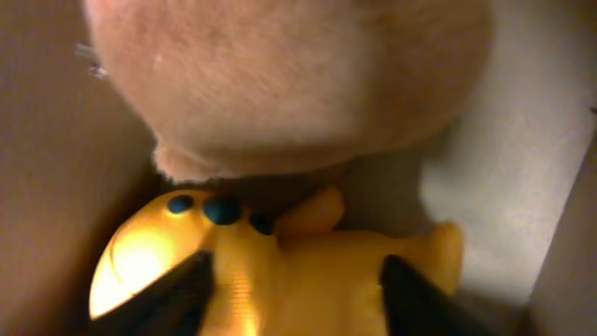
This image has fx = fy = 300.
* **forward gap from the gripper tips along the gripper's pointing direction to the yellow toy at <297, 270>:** 0.6 cm.
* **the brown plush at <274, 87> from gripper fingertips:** 5.9 cm.
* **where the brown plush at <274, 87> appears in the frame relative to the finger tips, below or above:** Above.
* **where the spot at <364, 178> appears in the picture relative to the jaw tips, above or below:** Above.
